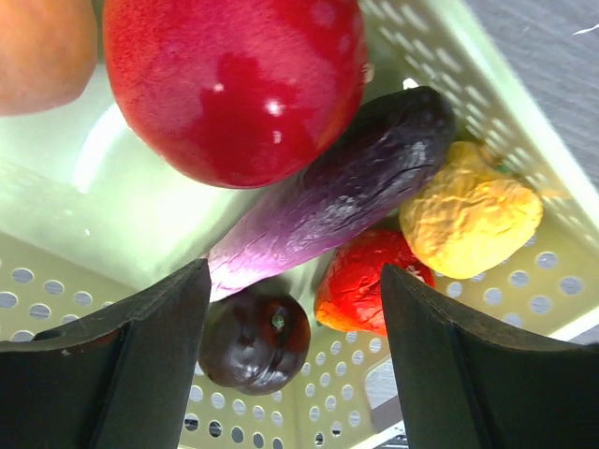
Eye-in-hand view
the depth at point (x=75, y=117)? 16.0 centimetres from the camera.
Could you check which is nearer to the camera, point (x=208, y=397) or point (x=463, y=323)? It's point (x=463, y=323).
What's the depth of point (x=239, y=271) in this frame? Point (x=239, y=271) sits about 17.6 centimetres away.
Range to point (x=241, y=431)? About 21.1 centimetres from the camera.
the depth at point (x=560, y=270)? 16.2 centimetres.
